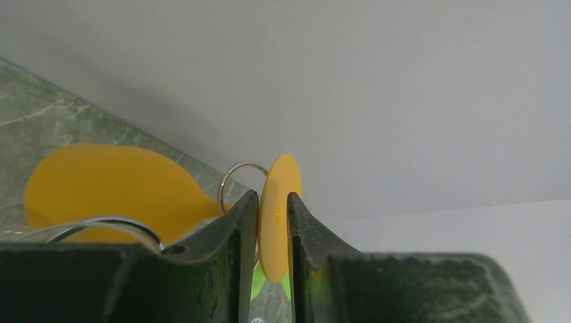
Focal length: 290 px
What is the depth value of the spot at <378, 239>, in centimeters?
81.9 centimeters
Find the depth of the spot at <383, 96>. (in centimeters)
39.1 centimeters
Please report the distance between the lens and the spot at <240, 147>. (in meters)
0.542 meters
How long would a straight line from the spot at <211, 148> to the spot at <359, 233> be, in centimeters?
52.6 centimeters
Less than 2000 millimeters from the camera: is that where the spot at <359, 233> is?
Yes
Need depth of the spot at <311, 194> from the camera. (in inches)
28.9 inches
